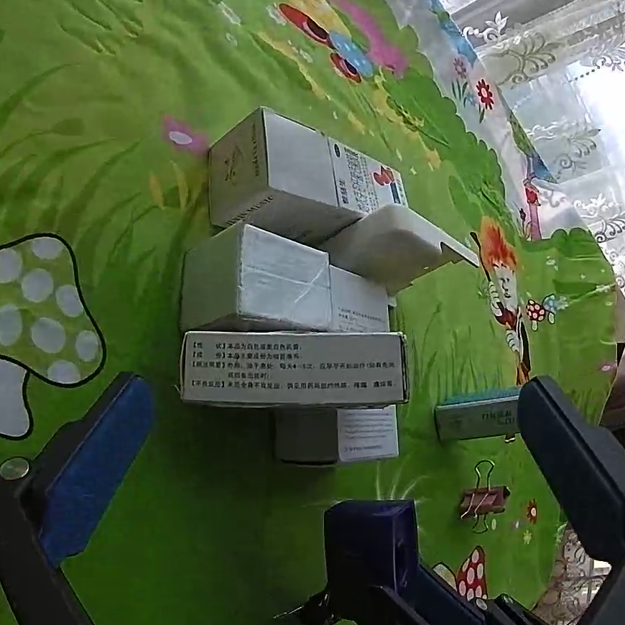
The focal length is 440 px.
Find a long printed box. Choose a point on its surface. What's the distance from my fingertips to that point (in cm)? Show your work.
Where the fingertips would meet: pixel (332, 362), depth ~ 13.1 cm
Long printed box: pixel (290, 368), depth ~ 13.5 cm
Ahead = object depth - fingertip depth = 13.5 - 13.1 = 0.4 cm
Right of the fingertips ~ -1.3 cm
Down from the fingertips ~ 0.3 cm
Distance = sqrt(ahead**2 + right**2 + down**2) = sqrt(0.4**2 + (-1.3)**2 + 0.3**2) = 1.4 cm
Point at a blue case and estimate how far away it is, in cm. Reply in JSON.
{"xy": [370, 534], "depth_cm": 12.8}
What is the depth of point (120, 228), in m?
0.155
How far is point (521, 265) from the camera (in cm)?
54.7
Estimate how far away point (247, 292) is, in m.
0.144
